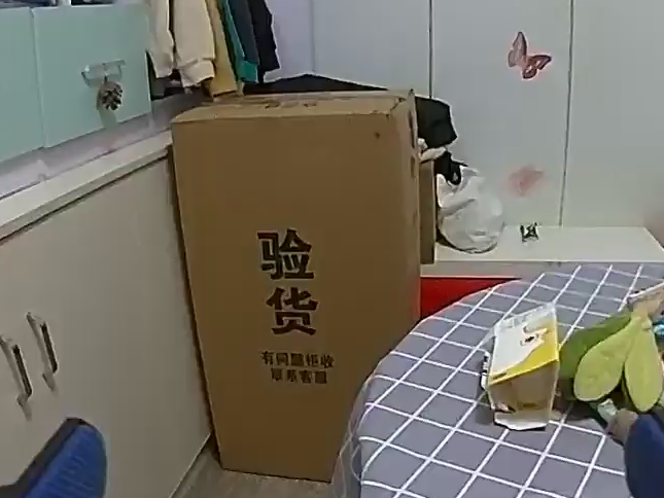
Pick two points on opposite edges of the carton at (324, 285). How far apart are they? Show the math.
Real size ≈ 47.1 cm
Endpoints: (192, 296), (418, 278)
Apparent size = √((418 − 192)² + (296 − 278)²) = 227 px
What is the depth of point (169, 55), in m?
1.278
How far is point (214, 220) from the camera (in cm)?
122.9
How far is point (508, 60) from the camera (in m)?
1.726
